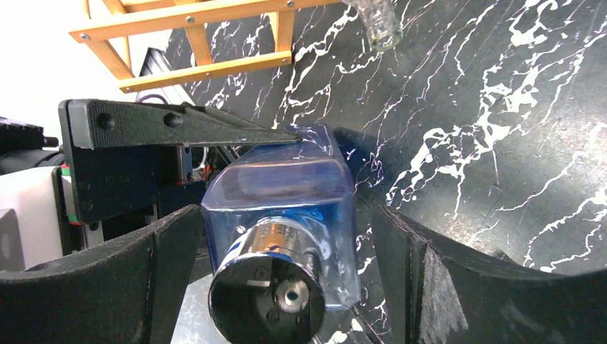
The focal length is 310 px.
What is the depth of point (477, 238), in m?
0.287
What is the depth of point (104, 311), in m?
0.074
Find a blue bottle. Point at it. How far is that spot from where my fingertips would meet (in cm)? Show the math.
Where the fingertips would meet: at (287, 212), depth ≈ 14.9 cm
Blue bottle: at (279, 206), depth ≈ 13.0 cm
Forward = object depth − fingertip depth = 13.0 − 14.9 = -1.9 cm
Right of the fingertips ≈ -0.2 cm
Down from the fingertips ≈ -0.5 cm
Straight-line distance = √(forward² + right² + down²) = √((-1.9)² + (-0.2)² + (-0.5)²) = 2.0 cm
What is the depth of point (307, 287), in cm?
9.9
